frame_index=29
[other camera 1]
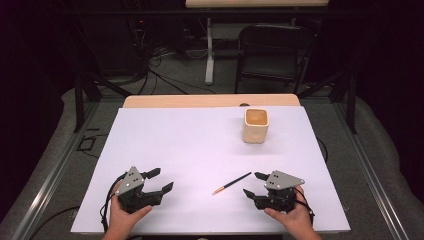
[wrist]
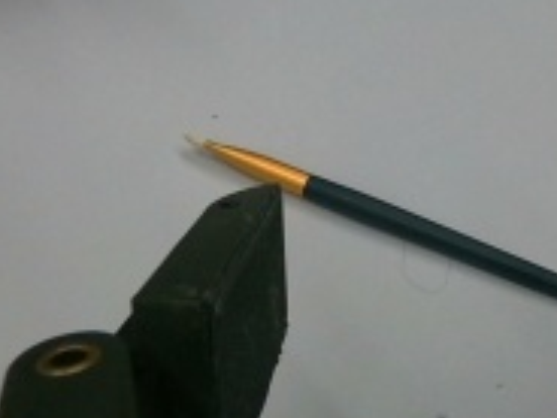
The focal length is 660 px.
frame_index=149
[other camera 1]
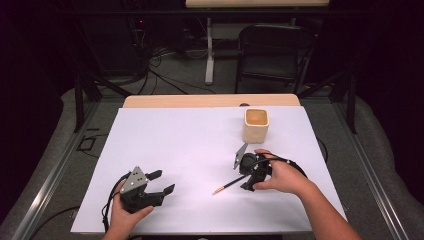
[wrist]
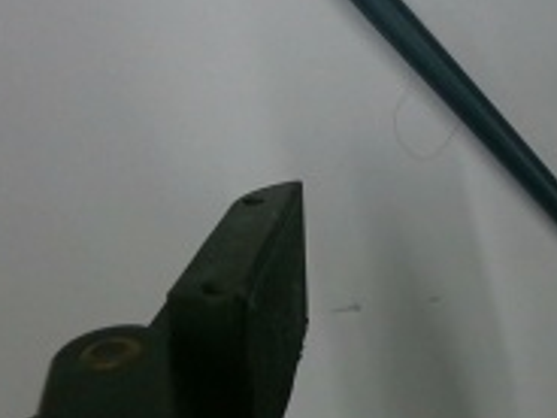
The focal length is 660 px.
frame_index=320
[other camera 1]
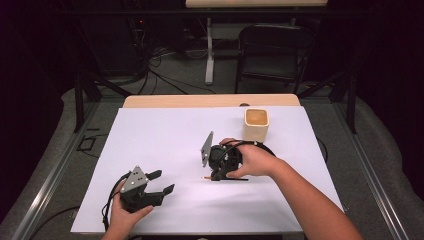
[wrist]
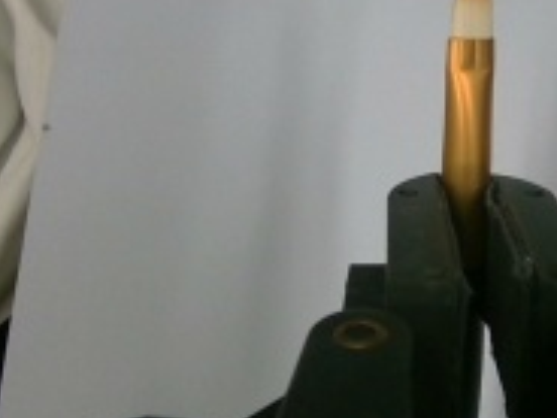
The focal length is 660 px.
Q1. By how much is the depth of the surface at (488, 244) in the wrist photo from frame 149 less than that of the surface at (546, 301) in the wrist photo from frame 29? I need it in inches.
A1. 1.4in.

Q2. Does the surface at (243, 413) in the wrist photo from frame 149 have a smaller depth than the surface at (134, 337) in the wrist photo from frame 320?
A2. Yes.

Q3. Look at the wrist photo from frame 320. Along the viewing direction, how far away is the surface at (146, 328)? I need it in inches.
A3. About 8.1in.

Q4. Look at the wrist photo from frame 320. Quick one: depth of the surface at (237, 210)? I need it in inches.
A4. About 7.9in.

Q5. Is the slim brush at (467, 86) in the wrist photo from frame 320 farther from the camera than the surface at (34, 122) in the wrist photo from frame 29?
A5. No.

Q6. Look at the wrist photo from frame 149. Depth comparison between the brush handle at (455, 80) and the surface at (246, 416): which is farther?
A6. The brush handle at (455, 80).

